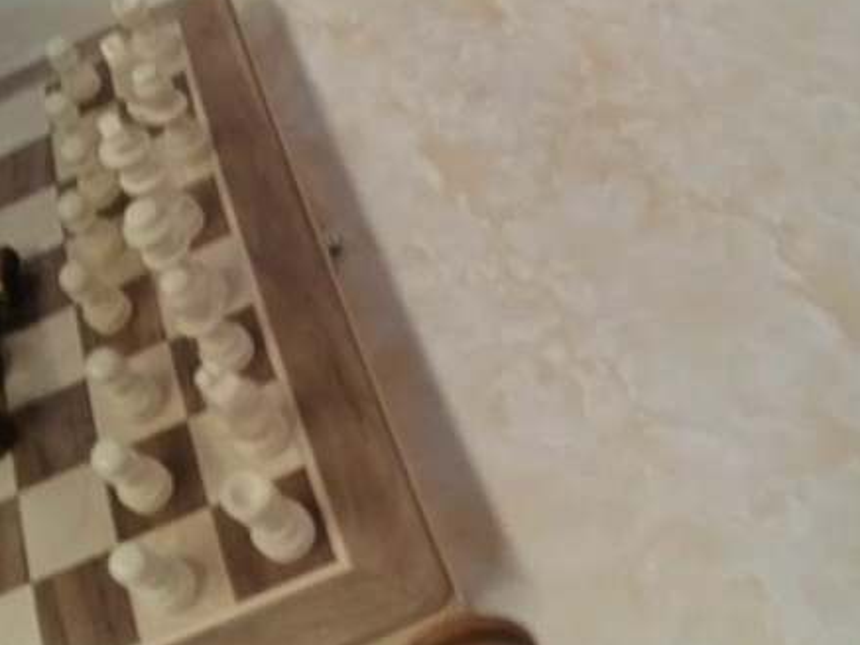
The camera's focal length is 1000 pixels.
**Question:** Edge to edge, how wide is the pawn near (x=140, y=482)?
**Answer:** 0.5 in

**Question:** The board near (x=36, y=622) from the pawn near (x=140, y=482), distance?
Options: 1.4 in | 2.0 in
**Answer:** 2.0 in

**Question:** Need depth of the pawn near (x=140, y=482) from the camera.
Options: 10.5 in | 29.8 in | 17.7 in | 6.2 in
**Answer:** 10.5 in

